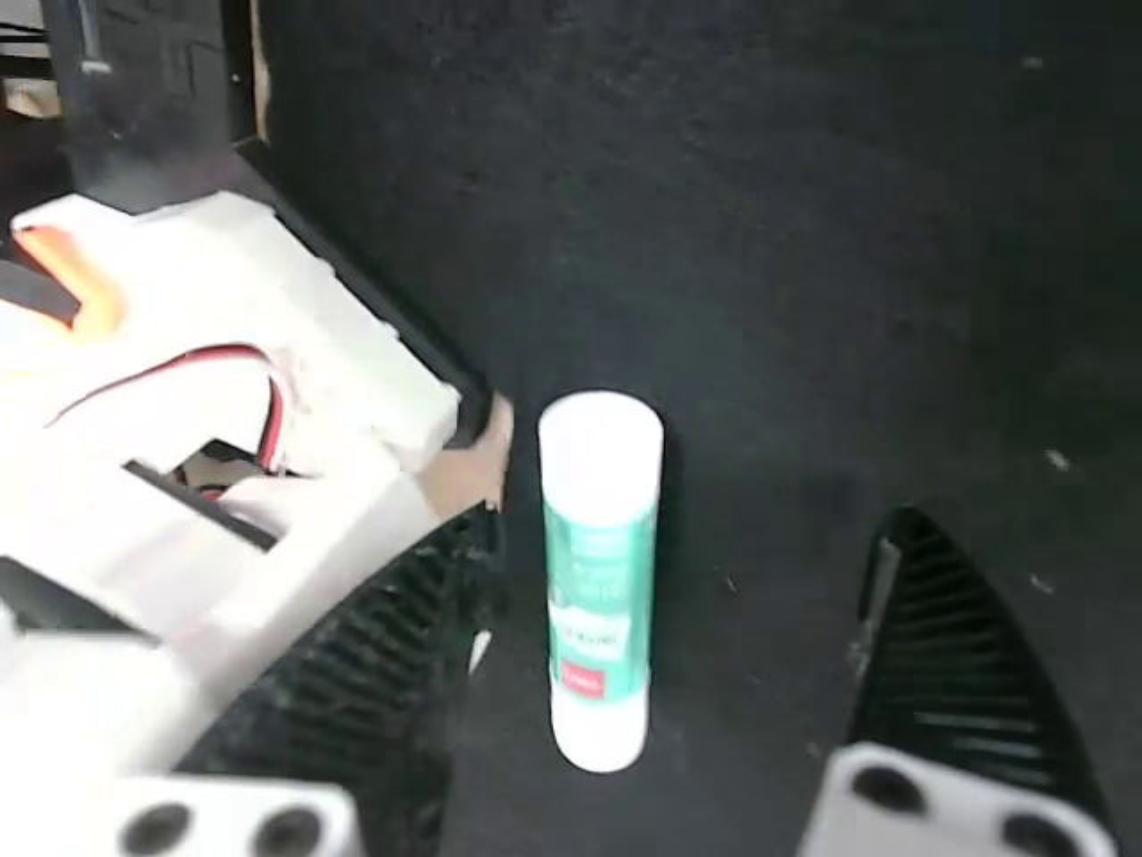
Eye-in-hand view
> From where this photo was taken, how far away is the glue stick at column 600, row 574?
142 mm
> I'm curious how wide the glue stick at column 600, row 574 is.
20 mm
